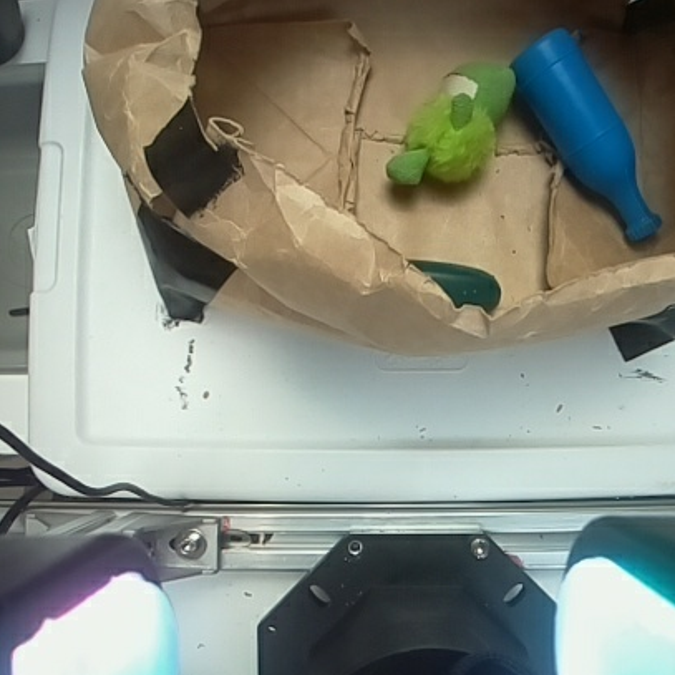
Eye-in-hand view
Operator: open gripper how much for the green animal, in mm? Answer in JSON.
Robot: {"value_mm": 41}
Operator: How far away does the blue bottle sit from the point where this was shot, in mm? Answer in JSON.
Robot: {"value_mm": 256}
Operator: Find the distance between the green animal and the camera. In mm, please. Answer in JSON.
Robot: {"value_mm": 255}
Operator: What's the span of the green animal along its longest direction, in mm? Answer in JSON.
Robot: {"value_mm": 62}
